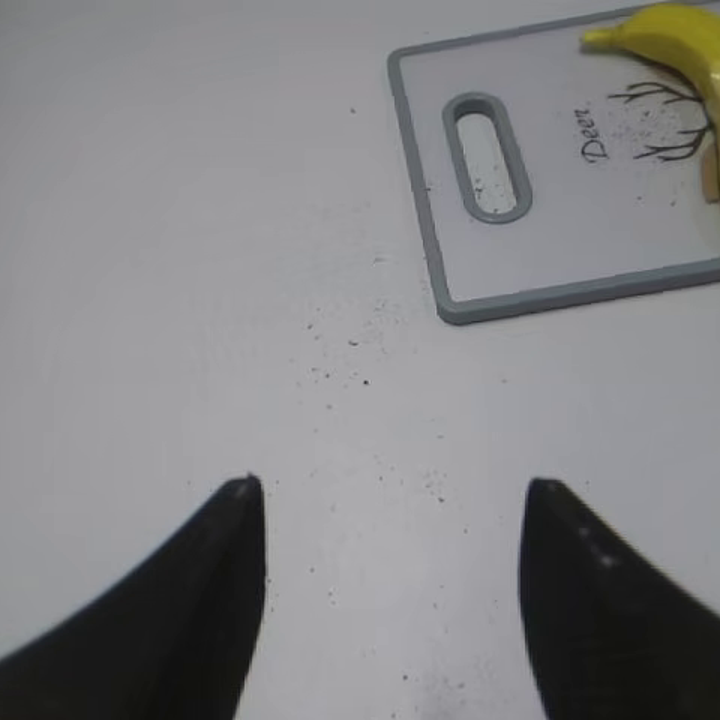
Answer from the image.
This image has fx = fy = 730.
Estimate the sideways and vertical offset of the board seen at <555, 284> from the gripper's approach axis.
9.1 cm right, 3.9 cm down
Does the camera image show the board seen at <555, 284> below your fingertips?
no
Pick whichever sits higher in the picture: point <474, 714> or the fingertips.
the fingertips
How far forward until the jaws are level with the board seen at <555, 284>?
approx. 28.2 cm
